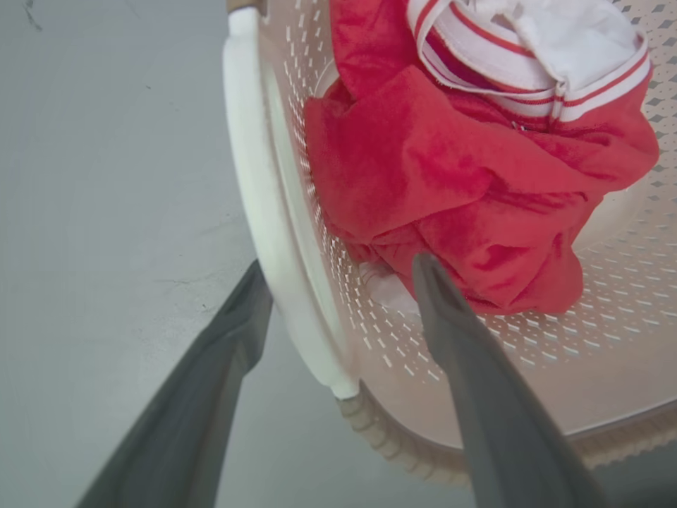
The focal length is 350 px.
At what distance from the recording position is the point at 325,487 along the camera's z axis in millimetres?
336

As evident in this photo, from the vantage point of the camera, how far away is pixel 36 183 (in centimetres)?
27.1

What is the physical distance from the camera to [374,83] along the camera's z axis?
18.8 centimetres

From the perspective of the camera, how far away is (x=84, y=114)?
0.259m

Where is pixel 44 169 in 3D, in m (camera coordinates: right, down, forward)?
(-0.228, -0.065, 0.268)

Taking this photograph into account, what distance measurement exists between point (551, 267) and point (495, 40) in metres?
0.135

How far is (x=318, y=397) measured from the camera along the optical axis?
0.313 meters

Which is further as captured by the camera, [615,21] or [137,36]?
[137,36]

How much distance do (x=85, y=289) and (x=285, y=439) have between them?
0.216 metres

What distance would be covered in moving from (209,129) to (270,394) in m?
0.227

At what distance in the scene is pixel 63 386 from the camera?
11.98 inches

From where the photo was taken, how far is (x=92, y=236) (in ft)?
0.917

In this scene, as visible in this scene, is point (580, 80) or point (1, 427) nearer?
point (580, 80)

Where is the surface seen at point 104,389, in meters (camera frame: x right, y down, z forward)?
(-0.201, 0.117, 0.304)

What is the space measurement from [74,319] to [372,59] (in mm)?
306

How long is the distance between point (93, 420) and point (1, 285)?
13.9cm

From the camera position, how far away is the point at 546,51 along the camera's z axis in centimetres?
17.5

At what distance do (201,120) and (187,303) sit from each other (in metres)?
0.146

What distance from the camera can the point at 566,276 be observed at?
0.688 feet

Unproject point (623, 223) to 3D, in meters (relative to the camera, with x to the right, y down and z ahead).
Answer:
(0.214, -0.023, 0.246)

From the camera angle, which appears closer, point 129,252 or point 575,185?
point 575,185
